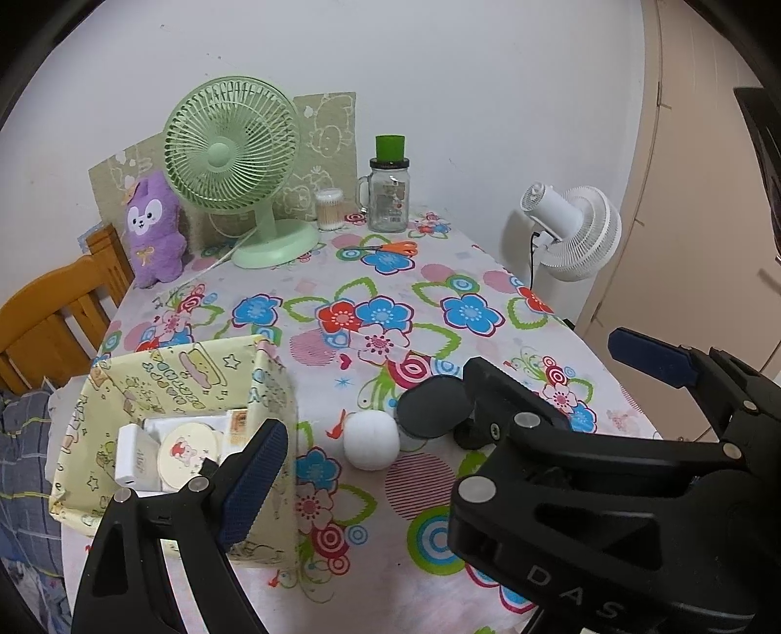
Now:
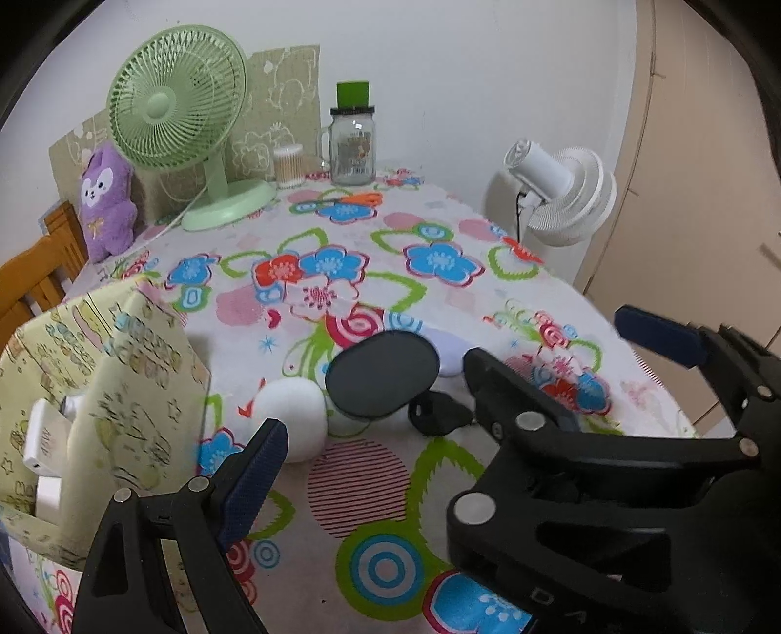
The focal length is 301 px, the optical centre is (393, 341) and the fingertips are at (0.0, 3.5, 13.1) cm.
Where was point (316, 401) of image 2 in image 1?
[391, 427]
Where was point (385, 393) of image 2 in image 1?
[438, 420]
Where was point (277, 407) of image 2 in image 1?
[364, 432]
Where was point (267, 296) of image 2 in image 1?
[334, 341]
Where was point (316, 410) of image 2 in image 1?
[391, 433]
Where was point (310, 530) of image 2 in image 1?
[388, 516]
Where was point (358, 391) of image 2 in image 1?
[419, 419]
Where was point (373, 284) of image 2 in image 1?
[420, 334]
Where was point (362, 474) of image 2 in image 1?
[423, 476]
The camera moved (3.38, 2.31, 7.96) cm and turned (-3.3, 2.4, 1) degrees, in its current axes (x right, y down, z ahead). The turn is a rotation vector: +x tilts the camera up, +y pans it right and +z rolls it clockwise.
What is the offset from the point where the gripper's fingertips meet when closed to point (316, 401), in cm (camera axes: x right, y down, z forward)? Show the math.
Match in image 1: (391, 427)
Lens distortion: small
With the camera's turn undone = (391, 427) rotated by (3.3, -2.4, -1) degrees = (380, 409)
Parallax in x = 380 - 316 = 64 px
Pixels from centre = 380 - 393 = -13 px
Depth = (focal length * move right - pixels from centre * move ahead) / parallax = (301 * 3.38 - (-13) * 7.96) / 64 = (1017.38 - (-103.48)) / 64 = 1120.86 / 64 = 17.5 cm
Right of the camera ≈ -4.6 cm
Down from the camera ≈ 3.7 cm
Offset = (right, down, depth) - fingertips = (-4.6, 3.7, 17.5) - (0.0, 3.5, 13.1) = (-4.6, 0.2, 4.4) cm
Between the fingers? no
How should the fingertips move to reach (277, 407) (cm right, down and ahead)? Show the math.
Match in image 1: (364, 432)
Lens distortion: too large to triangulate
Depth by eye ≈ 16.1 cm
Right of the camera ≈ -6.6 cm
Down from the camera ≈ 3.8 cm
Offset = (right, down, depth) - fingertips = (-6.6, 3.8, 16.1) - (0.0, 3.5, 13.1) = (-6.6, 0.3, 3.0) cm
Between the fingers? no
